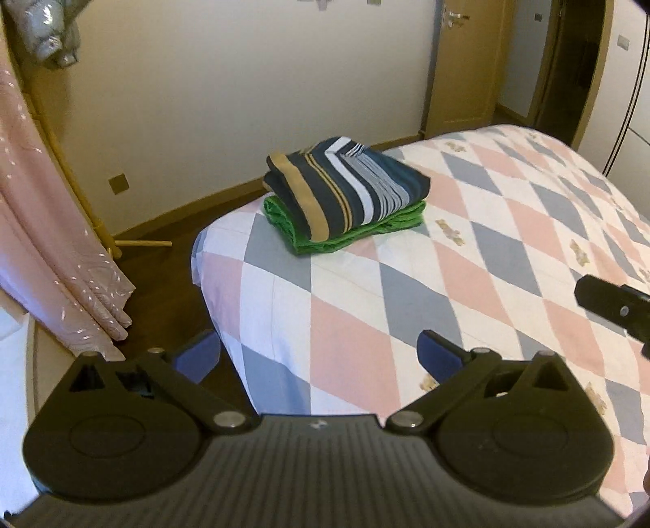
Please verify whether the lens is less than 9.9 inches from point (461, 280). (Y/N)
N.
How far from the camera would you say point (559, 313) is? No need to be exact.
Roughly 19 inches.
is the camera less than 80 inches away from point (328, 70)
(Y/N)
Y.
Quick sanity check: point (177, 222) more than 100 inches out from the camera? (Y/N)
N.
